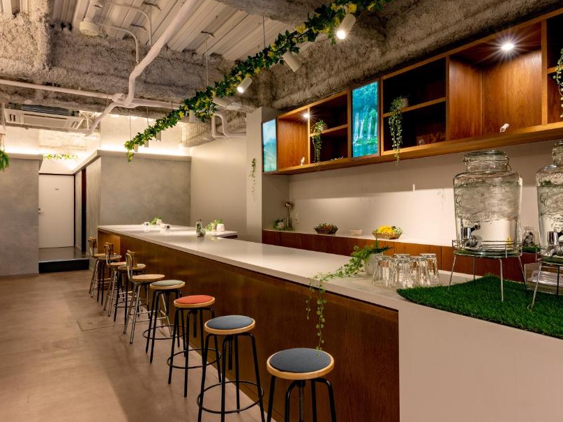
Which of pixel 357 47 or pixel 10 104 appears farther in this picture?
pixel 10 104

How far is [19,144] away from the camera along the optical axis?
29.9ft

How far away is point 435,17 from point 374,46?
2.59 feet

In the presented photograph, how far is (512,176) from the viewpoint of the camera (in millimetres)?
1398

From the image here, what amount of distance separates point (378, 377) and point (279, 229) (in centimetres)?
434

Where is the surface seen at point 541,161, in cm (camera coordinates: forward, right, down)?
(329, 222, -42)

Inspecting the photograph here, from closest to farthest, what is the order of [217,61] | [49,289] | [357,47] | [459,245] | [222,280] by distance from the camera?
[459,245]
[222,280]
[357,47]
[217,61]
[49,289]

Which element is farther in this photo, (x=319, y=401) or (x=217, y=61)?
(x=217, y=61)

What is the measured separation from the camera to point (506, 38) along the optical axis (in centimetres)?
309

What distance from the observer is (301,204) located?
627 cm

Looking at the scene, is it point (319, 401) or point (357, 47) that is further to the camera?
point (357, 47)

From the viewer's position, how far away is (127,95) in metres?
5.33

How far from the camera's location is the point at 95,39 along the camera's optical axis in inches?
191

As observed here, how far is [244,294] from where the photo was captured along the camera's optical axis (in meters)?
2.92

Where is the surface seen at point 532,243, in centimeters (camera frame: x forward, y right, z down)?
(233, 152, 19)

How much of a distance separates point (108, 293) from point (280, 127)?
3.23 m

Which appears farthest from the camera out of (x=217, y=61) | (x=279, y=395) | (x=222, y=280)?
(x=217, y=61)

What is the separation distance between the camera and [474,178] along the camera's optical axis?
1445mm

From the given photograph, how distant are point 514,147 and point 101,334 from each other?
4555 millimetres

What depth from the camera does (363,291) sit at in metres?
1.72

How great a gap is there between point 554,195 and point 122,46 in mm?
5139

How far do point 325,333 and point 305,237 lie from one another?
10.8ft

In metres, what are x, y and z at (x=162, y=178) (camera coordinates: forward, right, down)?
(9.96, -2.85, -0.77)
